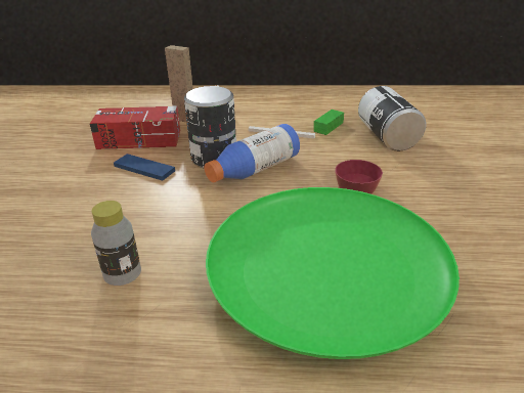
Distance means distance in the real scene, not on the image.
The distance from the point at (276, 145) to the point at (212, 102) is 11.4 cm.
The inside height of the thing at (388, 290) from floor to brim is 2.4 cm.
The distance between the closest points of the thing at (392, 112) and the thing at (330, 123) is 2.9 cm.
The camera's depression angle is 34°.
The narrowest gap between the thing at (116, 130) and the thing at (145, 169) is 3.3 cm.
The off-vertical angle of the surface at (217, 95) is 89°.
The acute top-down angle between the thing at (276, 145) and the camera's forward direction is 51°.
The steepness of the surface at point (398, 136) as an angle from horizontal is 90°.
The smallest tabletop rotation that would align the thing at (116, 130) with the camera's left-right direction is 2°.
